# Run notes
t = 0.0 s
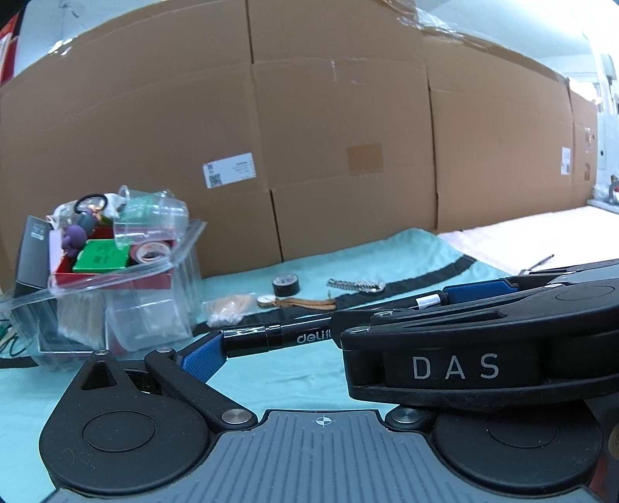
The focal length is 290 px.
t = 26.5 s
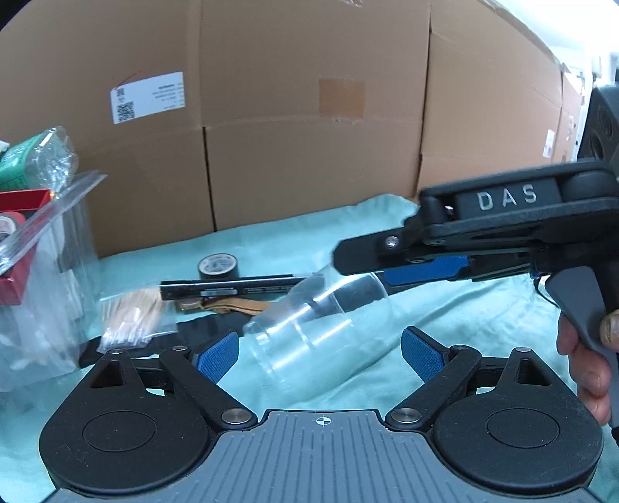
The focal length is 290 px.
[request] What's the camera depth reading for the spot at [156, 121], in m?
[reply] 0.234 m
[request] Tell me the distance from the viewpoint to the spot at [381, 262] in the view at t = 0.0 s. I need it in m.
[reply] 0.475 m
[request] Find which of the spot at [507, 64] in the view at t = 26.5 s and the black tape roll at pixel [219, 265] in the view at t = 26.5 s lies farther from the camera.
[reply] the spot at [507, 64] in the view at t = 26.5 s
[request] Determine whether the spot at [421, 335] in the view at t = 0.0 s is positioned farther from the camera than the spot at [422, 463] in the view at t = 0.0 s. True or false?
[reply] true
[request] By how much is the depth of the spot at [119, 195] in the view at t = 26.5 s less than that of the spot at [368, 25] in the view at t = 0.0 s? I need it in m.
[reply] 0.136 m
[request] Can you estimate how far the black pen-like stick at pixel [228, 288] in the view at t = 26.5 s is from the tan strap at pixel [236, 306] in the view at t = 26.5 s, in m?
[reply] 0.017 m
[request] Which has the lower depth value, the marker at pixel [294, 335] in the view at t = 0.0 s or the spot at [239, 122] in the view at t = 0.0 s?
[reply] the marker at pixel [294, 335] in the view at t = 0.0 s
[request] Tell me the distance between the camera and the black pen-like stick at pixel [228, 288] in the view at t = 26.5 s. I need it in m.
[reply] 0.245 m
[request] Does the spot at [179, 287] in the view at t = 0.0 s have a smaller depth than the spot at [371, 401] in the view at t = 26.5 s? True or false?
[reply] false
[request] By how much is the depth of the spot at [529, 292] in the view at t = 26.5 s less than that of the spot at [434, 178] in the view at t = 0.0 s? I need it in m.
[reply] 0.276 m
